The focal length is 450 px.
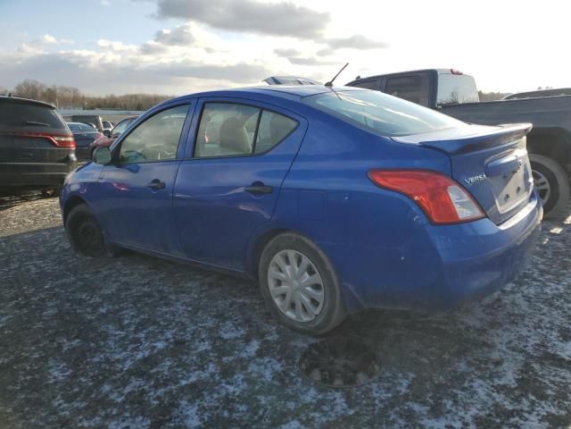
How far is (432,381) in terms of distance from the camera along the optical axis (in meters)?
2.35

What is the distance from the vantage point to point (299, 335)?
2.88 metres

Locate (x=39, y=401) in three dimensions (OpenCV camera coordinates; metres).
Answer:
(-1.27, 0.96, 2.31)

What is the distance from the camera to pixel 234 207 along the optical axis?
3.02 meters

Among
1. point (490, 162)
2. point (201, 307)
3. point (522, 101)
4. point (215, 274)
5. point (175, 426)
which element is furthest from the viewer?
point (522, 101)

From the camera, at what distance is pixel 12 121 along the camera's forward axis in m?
6.96

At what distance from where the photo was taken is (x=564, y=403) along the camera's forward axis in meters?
2.13

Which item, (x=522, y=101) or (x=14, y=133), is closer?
(x=522, y=101)

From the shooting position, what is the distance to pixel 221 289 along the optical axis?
370 centimetres

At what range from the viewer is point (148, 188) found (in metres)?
3.66

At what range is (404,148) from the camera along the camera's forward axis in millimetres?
2389

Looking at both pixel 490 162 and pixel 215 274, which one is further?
pixel 215 274

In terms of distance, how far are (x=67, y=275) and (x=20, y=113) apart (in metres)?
4.25

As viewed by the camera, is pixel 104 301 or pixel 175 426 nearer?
pixel 175 426

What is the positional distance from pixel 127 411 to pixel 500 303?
2.56m

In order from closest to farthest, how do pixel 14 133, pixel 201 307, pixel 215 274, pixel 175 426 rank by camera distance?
pixel 175 426 < pixel 201 307 < pixel 215 274 < pixel 14 133

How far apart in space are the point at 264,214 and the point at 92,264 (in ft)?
8.20

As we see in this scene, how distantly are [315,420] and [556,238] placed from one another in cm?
386

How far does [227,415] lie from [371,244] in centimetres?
112

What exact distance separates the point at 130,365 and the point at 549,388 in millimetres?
2252

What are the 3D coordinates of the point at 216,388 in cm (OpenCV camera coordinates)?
(-36, 91, 236)

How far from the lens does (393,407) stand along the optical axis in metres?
2.15

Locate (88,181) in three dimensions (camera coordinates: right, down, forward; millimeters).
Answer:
(-1914, -317, 4352)
